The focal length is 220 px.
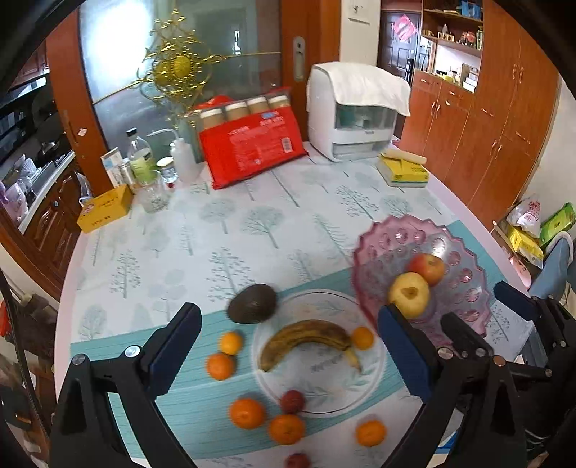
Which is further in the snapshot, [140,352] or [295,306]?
[295,306]

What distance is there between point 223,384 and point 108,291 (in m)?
0.32

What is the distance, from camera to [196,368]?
27.4cm

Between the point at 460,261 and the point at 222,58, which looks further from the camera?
the point at 222,58

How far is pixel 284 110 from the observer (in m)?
0.53

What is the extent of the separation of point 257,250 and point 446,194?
1.928 feet

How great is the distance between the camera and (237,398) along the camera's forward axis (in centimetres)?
24.9

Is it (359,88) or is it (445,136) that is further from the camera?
(445,136)

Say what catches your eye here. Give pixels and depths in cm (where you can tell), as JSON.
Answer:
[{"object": "red package", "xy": [251, 151], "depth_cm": 51.9}, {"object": "yellow pear", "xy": [409, 294], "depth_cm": 28.9}, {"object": "brown-spotted banana", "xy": [304, 338], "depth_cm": 28.5}, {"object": "yellow tissue pack", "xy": [403, 171], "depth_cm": 51.4}, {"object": "white appliance", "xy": [355, 115], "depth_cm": 51.4}, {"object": "pink glass fruit bowl", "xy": [468, 299]}]

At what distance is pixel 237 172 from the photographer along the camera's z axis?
0.52 m

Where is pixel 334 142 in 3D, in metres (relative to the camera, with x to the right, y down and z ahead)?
(0.131, -0.280, 0.554)

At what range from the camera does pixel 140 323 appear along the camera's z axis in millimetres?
313

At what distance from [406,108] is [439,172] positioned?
5.297ft

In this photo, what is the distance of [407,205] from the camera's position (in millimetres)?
499

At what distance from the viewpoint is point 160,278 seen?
373 mm

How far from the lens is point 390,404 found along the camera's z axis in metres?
0.23

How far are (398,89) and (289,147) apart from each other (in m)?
0.38

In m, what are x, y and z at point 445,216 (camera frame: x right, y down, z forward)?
(0.424, -0.074, 0.476)
